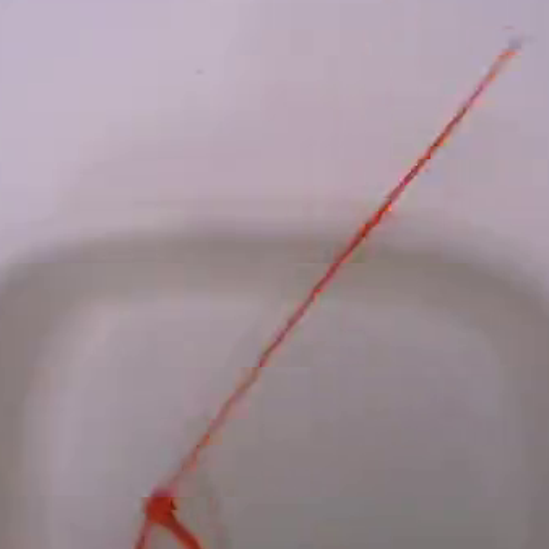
Going 65 mm along the direction the fingers point: short of the white bowl @ (69, 268) still? Answer yes or no.
=> yes
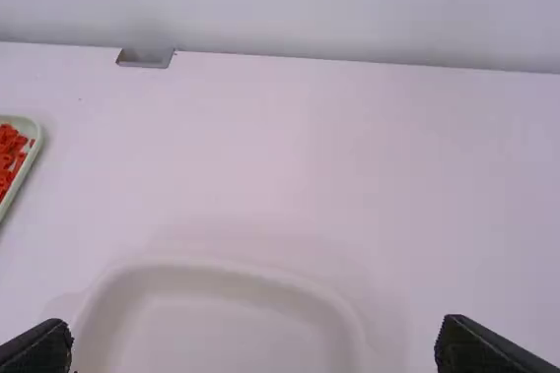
Going 60 mm along the direction the fingers point: short of the white dish @ (224, 351) still? Answer yes or no.
=> yes
